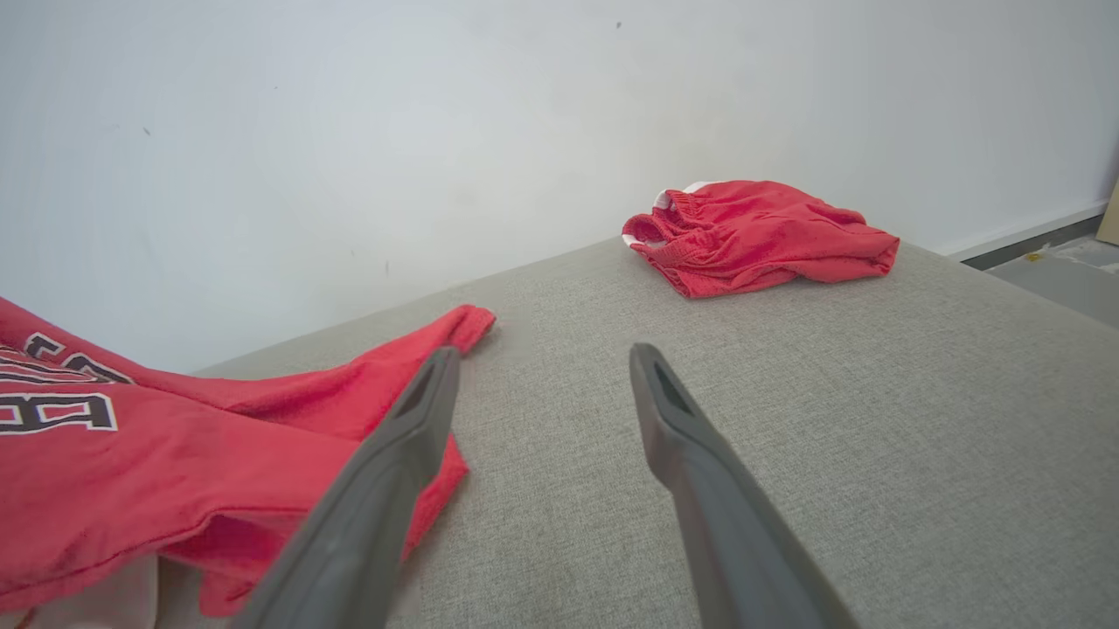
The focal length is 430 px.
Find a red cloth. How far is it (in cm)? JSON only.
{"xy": [732, 237], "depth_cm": 28.9}
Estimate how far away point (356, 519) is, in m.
0.066
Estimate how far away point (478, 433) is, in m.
0.243
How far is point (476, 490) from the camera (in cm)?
21.2
